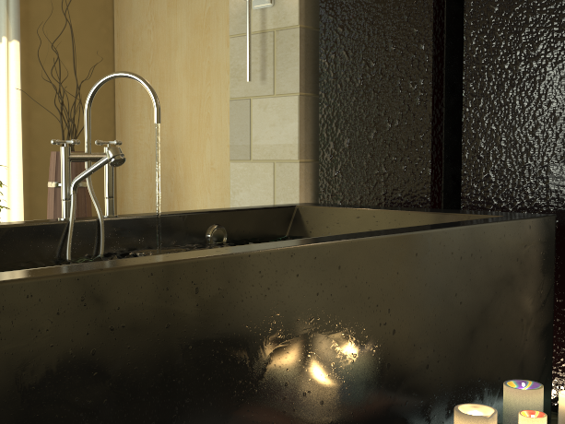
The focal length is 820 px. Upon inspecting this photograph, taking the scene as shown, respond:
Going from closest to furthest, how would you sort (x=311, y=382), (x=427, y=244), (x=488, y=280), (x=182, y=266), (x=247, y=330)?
(x=182, y=266) → (x=247, y=330) → (x=311, y=382) → (x=427, y=244) → (x=488, y=280)

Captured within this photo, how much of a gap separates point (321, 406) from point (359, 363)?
16cm

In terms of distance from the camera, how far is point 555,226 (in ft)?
8.96

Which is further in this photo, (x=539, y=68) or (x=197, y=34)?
(x=197, y=34)

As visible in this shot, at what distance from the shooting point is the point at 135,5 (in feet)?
16.6

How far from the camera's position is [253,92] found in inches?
156

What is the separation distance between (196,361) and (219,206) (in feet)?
10.2

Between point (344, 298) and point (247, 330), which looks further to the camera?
point (344, 298)

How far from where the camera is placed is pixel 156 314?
1.49 meters

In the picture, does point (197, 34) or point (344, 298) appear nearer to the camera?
point (344, 298)

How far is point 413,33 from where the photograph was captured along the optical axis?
11.1 ft

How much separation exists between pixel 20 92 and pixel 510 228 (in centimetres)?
321

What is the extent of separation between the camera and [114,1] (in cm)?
520

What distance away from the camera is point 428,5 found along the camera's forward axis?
3328 millimetres

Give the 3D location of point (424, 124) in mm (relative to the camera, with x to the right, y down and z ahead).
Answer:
(576, -354, 3367)

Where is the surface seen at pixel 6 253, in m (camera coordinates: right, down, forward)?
(-0.79, 0.12, 2.31)

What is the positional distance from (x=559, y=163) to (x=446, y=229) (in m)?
0.98

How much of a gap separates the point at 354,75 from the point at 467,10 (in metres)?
0.58

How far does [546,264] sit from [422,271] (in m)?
0.73

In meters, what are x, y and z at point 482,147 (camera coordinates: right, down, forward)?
(0.77, -0.25, 3.20)

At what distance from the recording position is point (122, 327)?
56.3 inches

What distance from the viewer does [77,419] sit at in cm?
137

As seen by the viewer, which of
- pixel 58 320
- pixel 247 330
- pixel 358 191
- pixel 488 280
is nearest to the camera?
pixel 58 320
